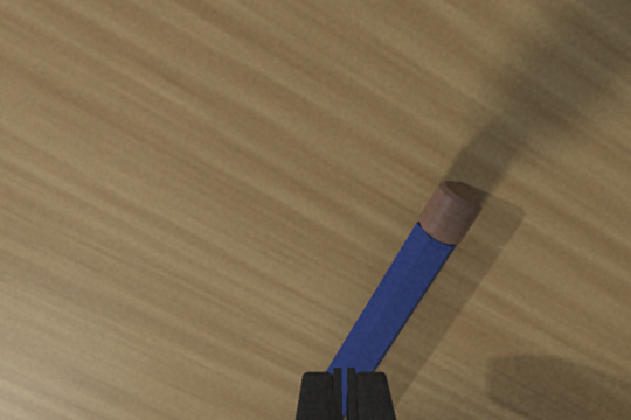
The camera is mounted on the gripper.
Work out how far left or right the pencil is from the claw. Right by 0.6 inches
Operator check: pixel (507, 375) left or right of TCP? Right
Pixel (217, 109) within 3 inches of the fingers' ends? Yep
